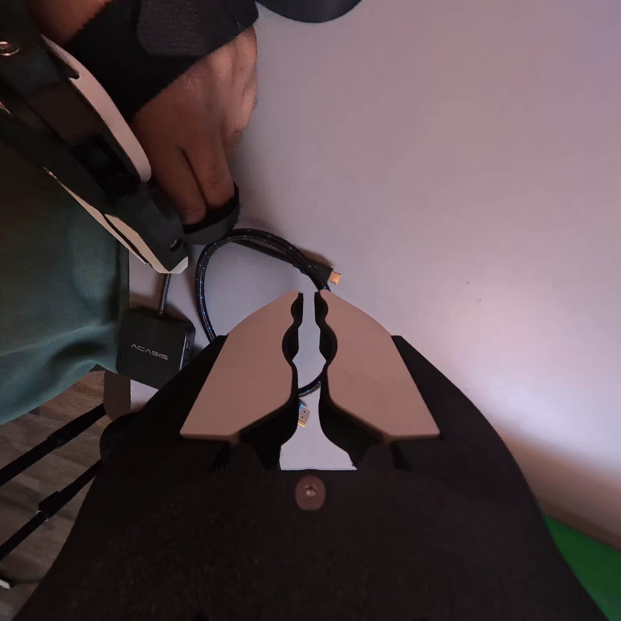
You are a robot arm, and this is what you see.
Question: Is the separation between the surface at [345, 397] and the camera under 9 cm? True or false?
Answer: true

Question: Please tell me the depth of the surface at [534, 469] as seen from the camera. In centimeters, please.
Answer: about 19.7 cm

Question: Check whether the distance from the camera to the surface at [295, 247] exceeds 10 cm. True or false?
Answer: true

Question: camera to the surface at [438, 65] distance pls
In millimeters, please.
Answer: about 146 mm

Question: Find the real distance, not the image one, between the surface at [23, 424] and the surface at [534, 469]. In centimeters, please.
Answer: about 219.8 cm

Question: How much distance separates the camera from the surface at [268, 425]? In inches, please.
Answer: about 2.6 in

